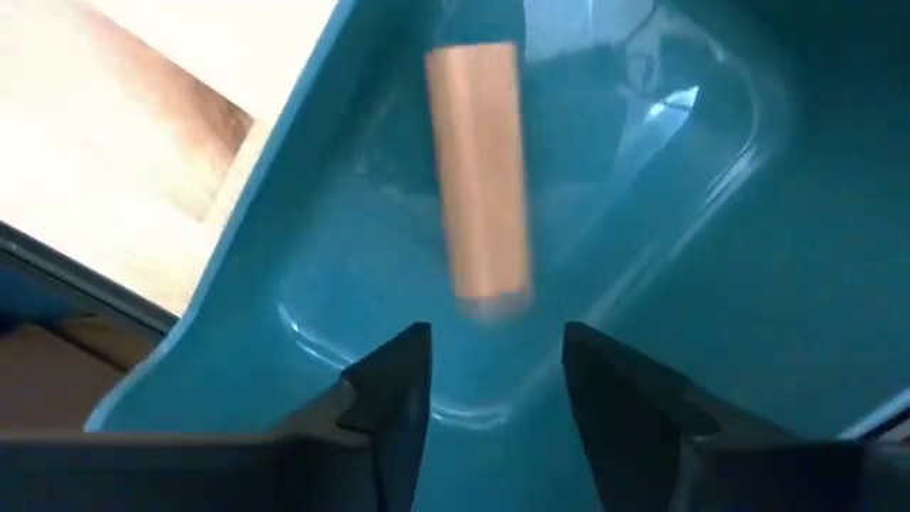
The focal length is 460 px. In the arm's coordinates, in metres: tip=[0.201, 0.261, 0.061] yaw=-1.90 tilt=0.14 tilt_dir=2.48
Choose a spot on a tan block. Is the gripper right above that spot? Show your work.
Tan block: pixel (481, 169)
Going straight down, the gripper lands at: (499, 252)
Gap right in the picture ≈ -0.007 m
Gap up in the picture ≈ 0.027 m
Picture right, in the arm's axes = (cos(yaw), sin(yaw)) = (cos(-1.90), sin(-1.90)) = (-0.323, -0.946)
Picture up, in the arm's axes = (-sin(yaw), cos(yaw)) = (0.946, -0.323)
Move = gap right * picture right + gap up * picture up = -0.007 * (-0.323, -0.946) + 0.027 * (0.946, -0.323) = (0.028, -0.002) m
New position = tip + move = (0.201, 0.261) + (0.028, -0.002) = (0.229, 0.259) m
Length of the move = sqrt(0.028^2 + (-0.002)^2) = 0.028 m
Lined up (within 0.02 m)? 0.028 >= 0.02, so no
